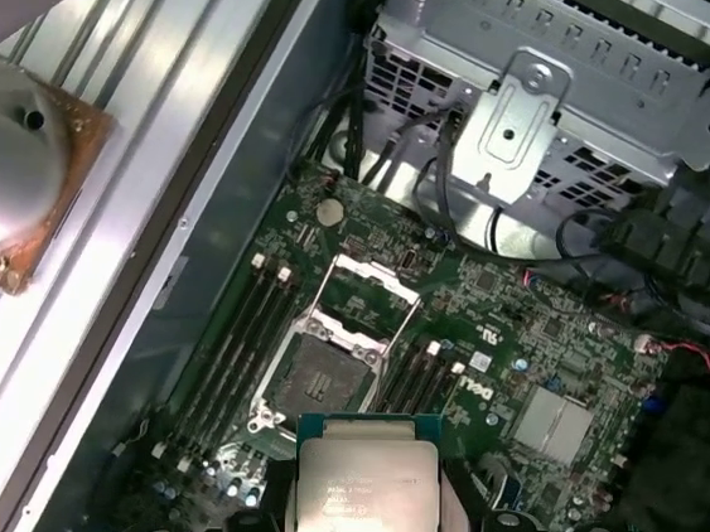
Between pixel (269,127) and pixel (231,136), what's the distance?
(a) 65 mm
(b) 97 mm
=> (a) 65 mm
From where this photo was taken, how far away is pixel (40,246)?
(a) 370 mm
(b) 186 mm
(c) 738 mm
(d) 1470 mm
=> (a) 370 mm
Depth of pixel (269,127) from the viewer?
(a) 276 mm
(b) 192 mm
=> (a) 276 mm
